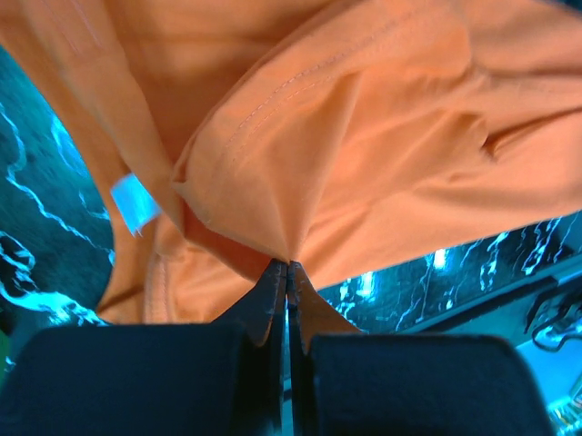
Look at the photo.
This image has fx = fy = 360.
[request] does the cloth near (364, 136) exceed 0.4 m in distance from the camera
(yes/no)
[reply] No
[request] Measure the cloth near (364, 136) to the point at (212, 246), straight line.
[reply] Around 0.101 m
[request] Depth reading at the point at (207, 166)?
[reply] Around 0.131 m
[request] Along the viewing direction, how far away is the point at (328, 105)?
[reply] Around 0.158 m
